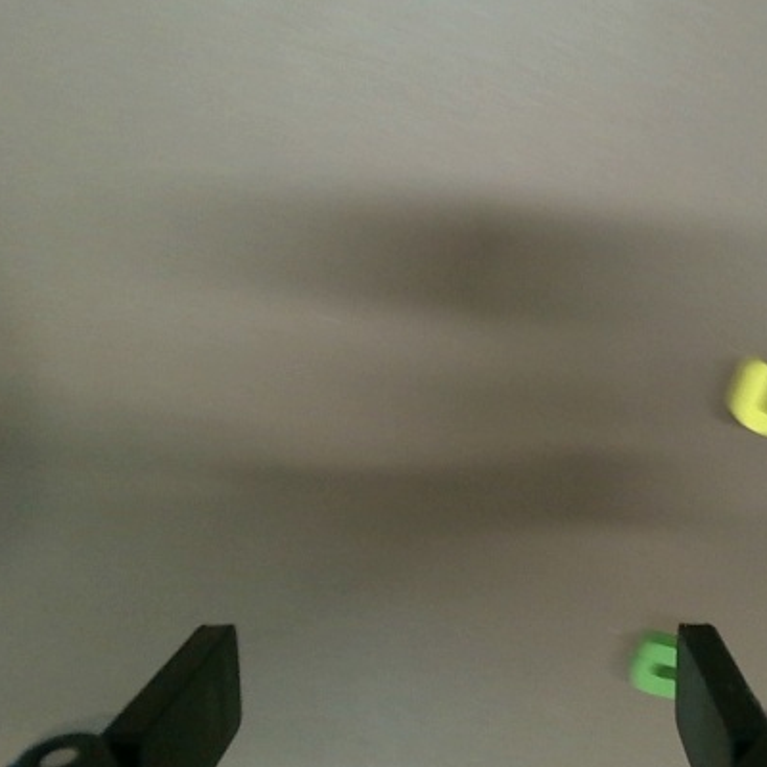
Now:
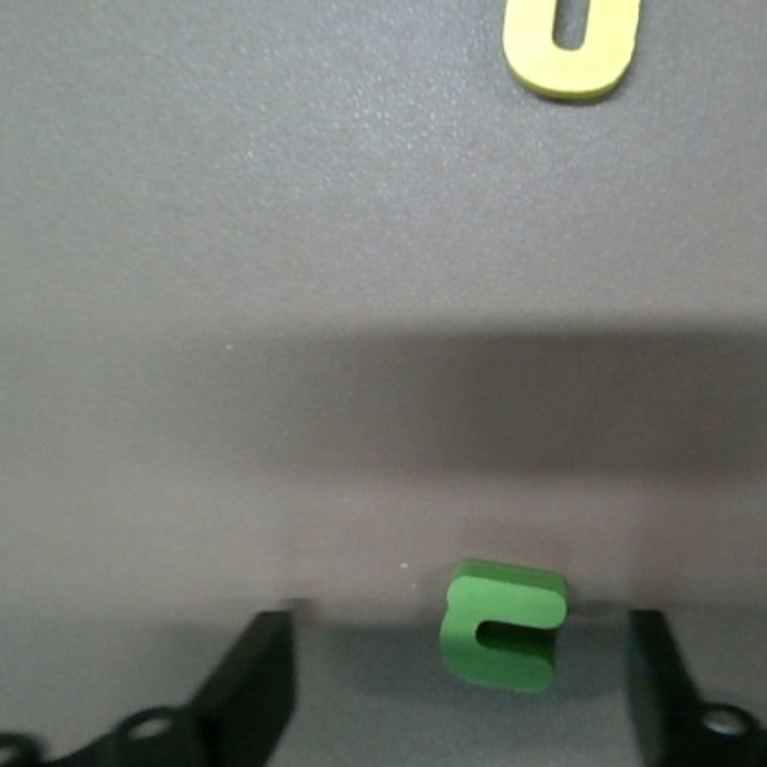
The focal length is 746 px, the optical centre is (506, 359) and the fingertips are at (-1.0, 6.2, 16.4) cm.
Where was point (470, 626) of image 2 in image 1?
[648, 665]
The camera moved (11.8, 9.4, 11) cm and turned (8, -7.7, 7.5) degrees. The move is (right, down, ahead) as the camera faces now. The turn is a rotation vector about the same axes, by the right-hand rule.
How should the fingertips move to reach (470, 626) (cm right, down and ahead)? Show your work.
Same point in image 1: (648, 665)
Lens distortion: small
Without the rotation = (648, 665) rotated by (-8, 7.7, -7.5) degrees = (821, 780)
Disparity in x = 821 − 470 = 351 px
Pixels from centre = 821 − 506 = 315 px
Depth = (focal length × move right − pixels from centre × move ahead) ÷ disparity = (746 × 11.8 − 315 × 11) ÷ 351 = (8802.8 − 3465) ÷ 351 = 5337.8 ÷ 351 = 15.2 cm
Right of the camera = (x − centre x) × depth ÷ focal length = (470 − 506) × 15.2 ÷ 746 = -0.7 cm
Down from the camera = (y − centre y) × depth ÷ focal length = (626 − 359) × 15.2 ÷ 746 = 5.4 cm
Offset = (right, down, depth) − fingertips = (-0.7, 5.4, 15.2) − (-1.0, 6.2, 16.4) = (0.3, -0.8, -1.2) cm
Is that point where the fingertips would close? yes
